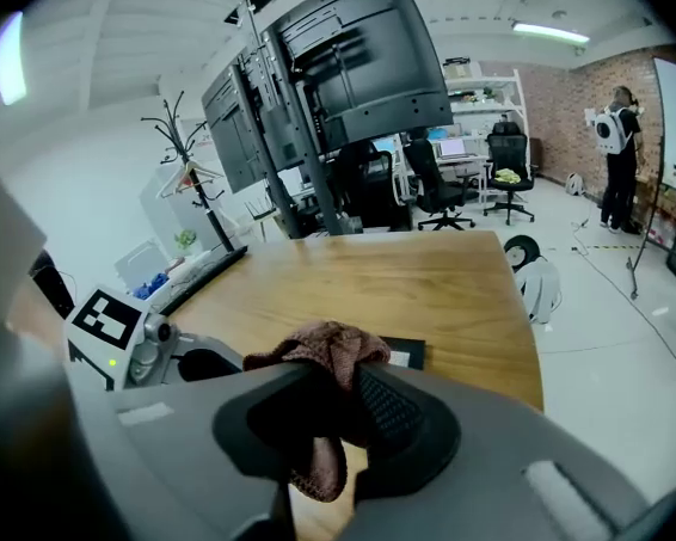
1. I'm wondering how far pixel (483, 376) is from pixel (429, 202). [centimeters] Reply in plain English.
The actual distance between pixel (429, 202) and pixel (483, 376) is close to 179.9cm.
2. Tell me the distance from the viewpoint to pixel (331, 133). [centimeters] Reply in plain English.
The camera is separated from pixel (331, 133) by 54.7cm.
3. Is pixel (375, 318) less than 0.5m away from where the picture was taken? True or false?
True
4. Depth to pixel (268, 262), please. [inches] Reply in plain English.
From where the picture was taken, pixel (268, 262) is about 20.9in away.
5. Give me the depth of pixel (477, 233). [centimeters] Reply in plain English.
Pixel (477, 233) lies at roughly 32.6cm from the camera.
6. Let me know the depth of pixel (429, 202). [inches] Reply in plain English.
In camera coordinates, pixel (429, 202) has a depth of 61.9in.
